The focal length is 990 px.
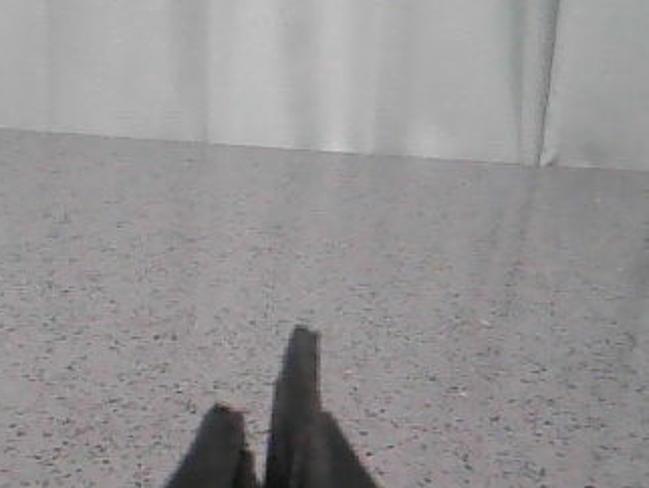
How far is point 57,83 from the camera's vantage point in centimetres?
73.9

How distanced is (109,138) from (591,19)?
37.2cm

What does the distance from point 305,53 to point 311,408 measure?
2.137ft

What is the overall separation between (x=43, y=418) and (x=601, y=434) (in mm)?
198

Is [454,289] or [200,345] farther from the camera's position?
[454,289]

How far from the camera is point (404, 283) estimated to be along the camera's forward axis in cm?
49.1

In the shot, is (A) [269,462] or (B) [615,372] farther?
(B) [615,372]

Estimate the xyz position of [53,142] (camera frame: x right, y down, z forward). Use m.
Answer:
(-0.200, -0.075, 0.723)

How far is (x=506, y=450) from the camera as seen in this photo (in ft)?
1.127

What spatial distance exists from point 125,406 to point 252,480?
247mm

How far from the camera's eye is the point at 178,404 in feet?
1.162

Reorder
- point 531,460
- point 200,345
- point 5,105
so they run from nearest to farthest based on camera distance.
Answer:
point 531,460, point 200,345, point 5,105

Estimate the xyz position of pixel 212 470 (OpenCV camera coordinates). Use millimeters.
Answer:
(-12, 24, 103)

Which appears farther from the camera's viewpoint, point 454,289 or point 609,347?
point 454,289

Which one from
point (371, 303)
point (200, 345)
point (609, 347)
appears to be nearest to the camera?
point (200, 345)

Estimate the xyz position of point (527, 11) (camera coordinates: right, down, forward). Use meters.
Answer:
(0.150, -0.173, 0.748)

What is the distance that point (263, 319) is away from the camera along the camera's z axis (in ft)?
1.427

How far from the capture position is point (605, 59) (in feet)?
2.486

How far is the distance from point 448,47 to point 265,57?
138 millimetres

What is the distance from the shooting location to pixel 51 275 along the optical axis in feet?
1.526

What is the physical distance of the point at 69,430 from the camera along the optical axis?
0.329m

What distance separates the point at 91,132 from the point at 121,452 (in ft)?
1.552

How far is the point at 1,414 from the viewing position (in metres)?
0.335
